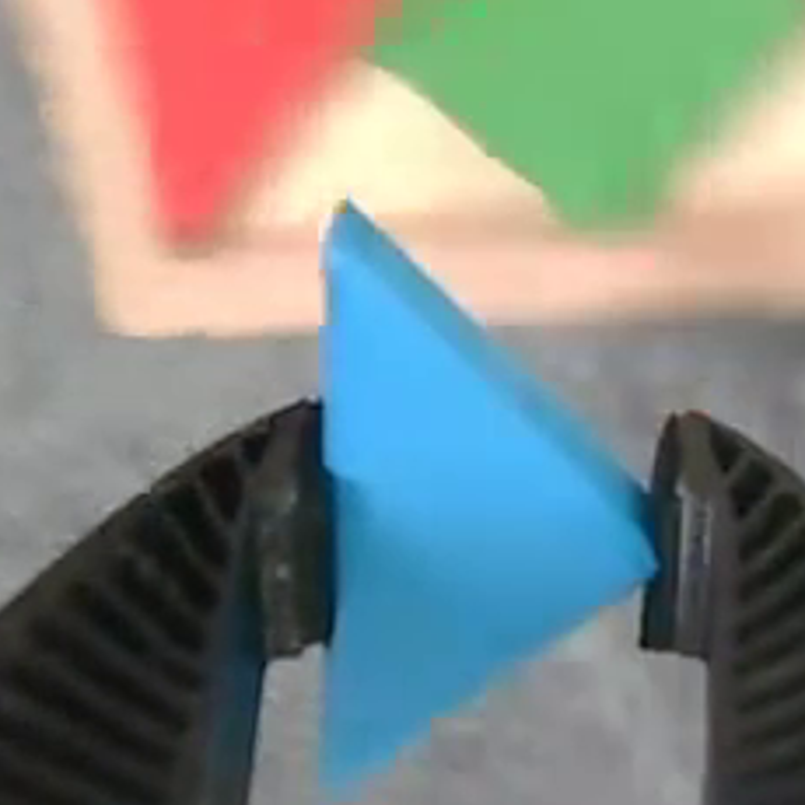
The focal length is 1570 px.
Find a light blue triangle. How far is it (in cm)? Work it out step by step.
Position in the image: (432, 582)
Edge pixels: (335, 498), (643, 496)
Apparent size = √((643 − 335)² + (498 − 496)²) = 308 px
True size ≈ 2.4 cm
Depth = focal length × true size ÷ apparent size = 1570 × 2.4 ÷ 308 = 12.2 cm
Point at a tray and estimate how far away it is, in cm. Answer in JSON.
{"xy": [589, 288], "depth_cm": 18.3}
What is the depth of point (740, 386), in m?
0.199
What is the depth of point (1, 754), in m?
0.088
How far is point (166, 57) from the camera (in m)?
0.171
